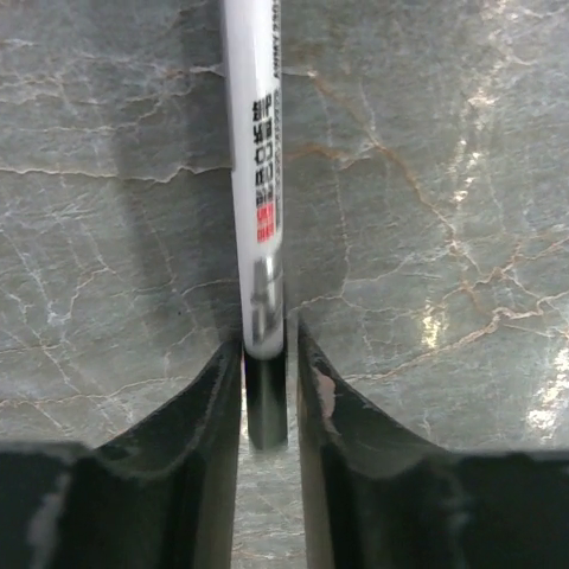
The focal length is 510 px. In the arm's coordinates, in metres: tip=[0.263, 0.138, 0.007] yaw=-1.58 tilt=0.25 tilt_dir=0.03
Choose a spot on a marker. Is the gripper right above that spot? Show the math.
Marker: at (254, 160)
Where the gripper would land: (268, 350)
Offset right in the image ~ -0.002 m
Offset up in the image ~ 0.061 m
Image right, in the arm's axes = (cos(yaw), sin(yaw)) = (cos(-1.58), sin(-1.58)) = (-0.009, -1.000)
Image up, in the arm's axes = (-sin(yaw), cos(yaw)) = (1.000, -0.009)
Move = offset right * image right + offset up * image up = -0.002 * (-0.009, -1.000) + 0.061 * (1.000, -0.009) = (0.061, 0.001) m
Target = tip + move = (0.263, 0.138) + (0.061, 0.001) = (0.324, 0.139) m
Distance to move = sqrt(0.061**2 + 0.001**2) = 0.061 m
Lined up (within 0.02 m)? 0.061 >= 0.02, so no
